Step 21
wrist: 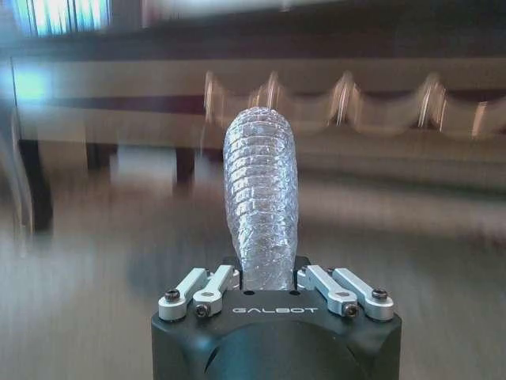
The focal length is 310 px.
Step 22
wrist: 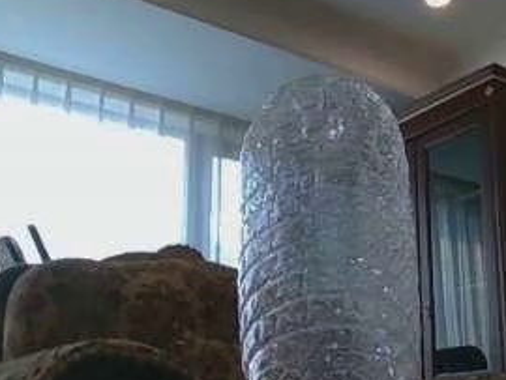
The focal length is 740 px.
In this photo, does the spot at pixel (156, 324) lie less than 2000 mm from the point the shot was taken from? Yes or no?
Yes

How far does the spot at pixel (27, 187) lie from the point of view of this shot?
3747 mm

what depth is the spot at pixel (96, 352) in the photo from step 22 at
1013 mm

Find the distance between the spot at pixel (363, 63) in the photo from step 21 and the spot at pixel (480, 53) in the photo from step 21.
116 mm

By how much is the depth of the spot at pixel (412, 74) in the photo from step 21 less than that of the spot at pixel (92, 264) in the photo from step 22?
1407 mm

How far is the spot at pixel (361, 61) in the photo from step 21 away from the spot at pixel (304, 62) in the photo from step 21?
67 mm

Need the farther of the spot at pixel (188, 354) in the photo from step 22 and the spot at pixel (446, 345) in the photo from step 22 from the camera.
The spot at pixel (446, 345) in the photo from step 22

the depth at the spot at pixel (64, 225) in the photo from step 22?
3788 mm

